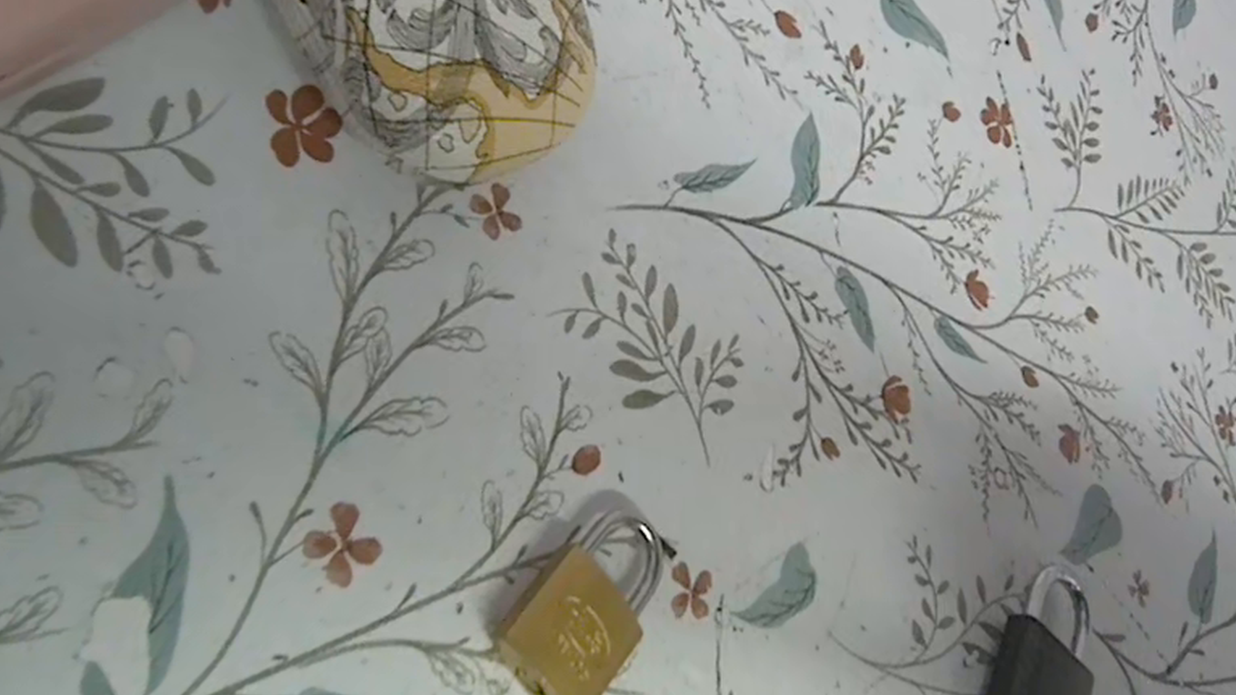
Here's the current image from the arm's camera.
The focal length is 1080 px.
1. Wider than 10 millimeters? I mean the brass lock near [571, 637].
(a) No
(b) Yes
(b)
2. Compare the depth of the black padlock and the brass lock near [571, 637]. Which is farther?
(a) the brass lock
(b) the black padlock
(b)
